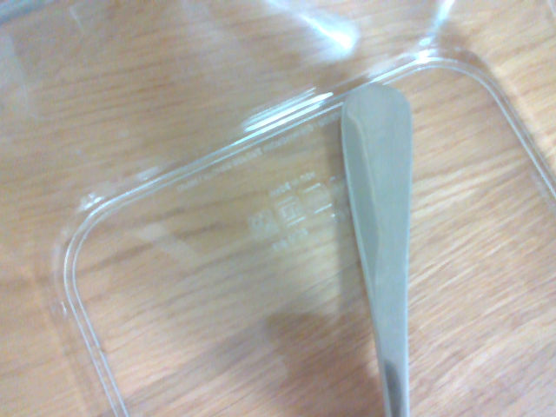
Q: What's the as-the-crow-flies distance from the point at (105, 208) to the flat handle at (380, 199), in inches? Leave out the unit.
A: 3.2
Q: Determine the distance from the point at (412, 134) to the point at (504, 323). Use inches. Leave out the unit.
A: 2.4
Q: depth from camera for the flat handle at (380, 199)
Use inches. Leave out the unit.
A: 6.2
